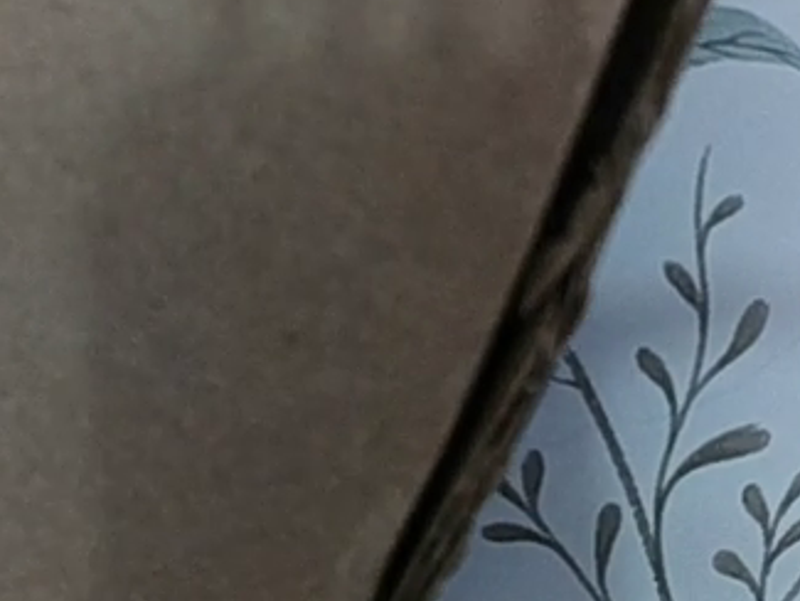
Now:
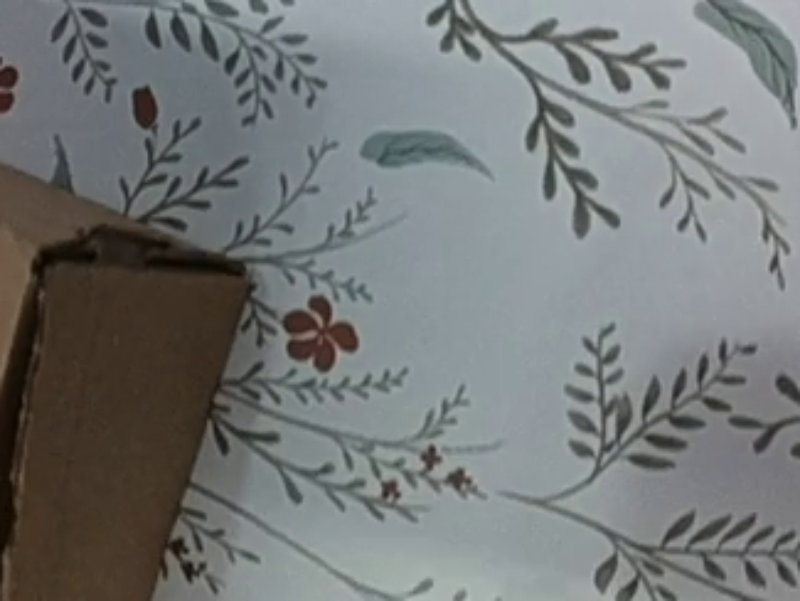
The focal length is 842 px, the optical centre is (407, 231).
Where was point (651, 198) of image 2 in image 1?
out of view
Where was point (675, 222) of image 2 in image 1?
out of view
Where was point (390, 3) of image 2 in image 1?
out of view
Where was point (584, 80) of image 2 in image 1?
out of view
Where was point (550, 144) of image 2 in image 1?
out of view
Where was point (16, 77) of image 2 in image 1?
out of view
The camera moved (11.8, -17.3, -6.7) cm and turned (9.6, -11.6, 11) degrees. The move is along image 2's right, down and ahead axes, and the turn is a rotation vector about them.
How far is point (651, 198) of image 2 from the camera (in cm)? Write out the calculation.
Same point in image 1: out of view, so can't triangulate
Depth by eye ≈ 14.2 cm
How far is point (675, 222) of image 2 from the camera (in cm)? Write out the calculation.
Same point in image 1: out of view, so can't triangulate
Depth by eye ≈ 14.1 cm
